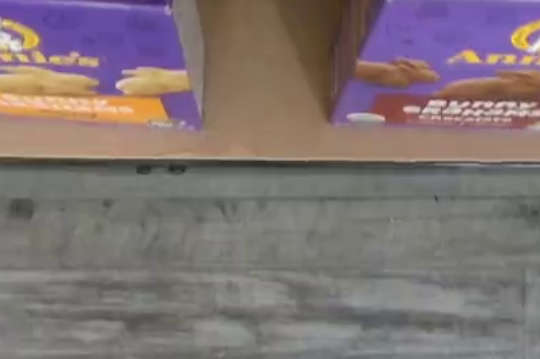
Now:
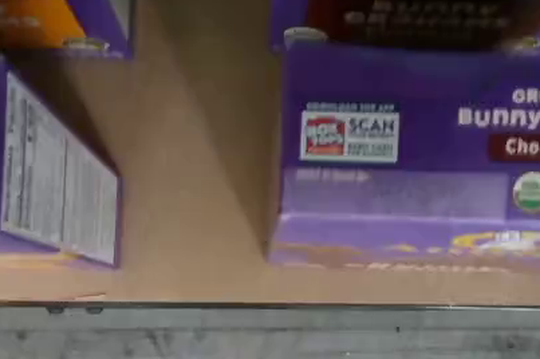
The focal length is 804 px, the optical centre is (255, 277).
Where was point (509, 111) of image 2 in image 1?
out of view
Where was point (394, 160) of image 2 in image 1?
out of view
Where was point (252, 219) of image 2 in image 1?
[316, 86]
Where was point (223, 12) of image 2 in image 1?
out of view
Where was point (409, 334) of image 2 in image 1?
[446, 202]
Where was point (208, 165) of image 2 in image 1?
[278, 39]
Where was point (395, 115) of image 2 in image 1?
out of view
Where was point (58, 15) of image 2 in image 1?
out of view
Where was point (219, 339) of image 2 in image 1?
[279, 207]
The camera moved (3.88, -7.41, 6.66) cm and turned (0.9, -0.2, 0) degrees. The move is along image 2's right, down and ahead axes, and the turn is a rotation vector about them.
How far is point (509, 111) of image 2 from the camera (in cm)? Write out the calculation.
Match in image 1: out of view, so can't triangulate
Depth by eye ≈ 20.4 cm
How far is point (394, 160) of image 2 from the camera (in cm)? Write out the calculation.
Match in image 1: out of view, so can't triangulate
Depth by eye ≈ 20.5 cm
